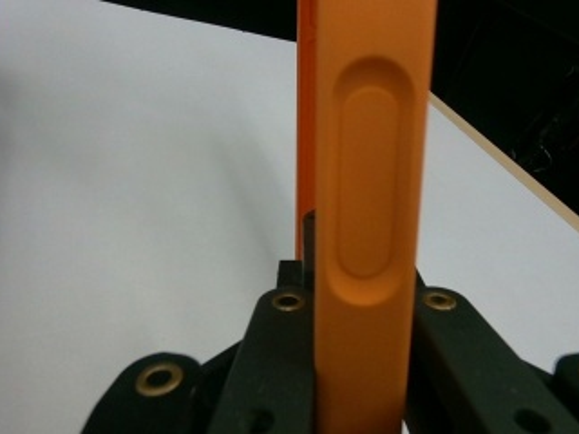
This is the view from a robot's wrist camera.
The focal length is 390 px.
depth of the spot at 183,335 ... 7.2 inches
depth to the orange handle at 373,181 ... 1.9 inches
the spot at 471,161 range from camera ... 17.3 inches
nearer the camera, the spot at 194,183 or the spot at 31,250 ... the spot at 31,250
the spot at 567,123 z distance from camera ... 68.2 inches
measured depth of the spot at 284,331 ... 2.6 inches
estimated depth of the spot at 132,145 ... 10.8 inches
